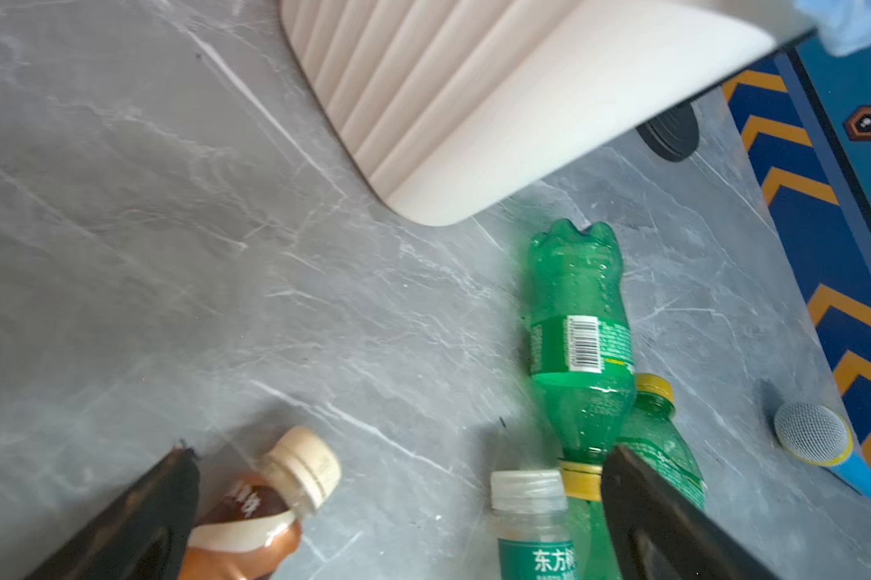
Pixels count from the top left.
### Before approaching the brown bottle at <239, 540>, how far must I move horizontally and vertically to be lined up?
Jog 2.4 in to the left and 3.2 in down.

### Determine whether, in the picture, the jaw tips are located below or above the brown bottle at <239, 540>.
In the picture, the jaw tips are above the brown bottle at <239, 540>.

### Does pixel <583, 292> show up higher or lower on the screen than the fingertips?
Pixel <583, 292> is higher in the camera image.

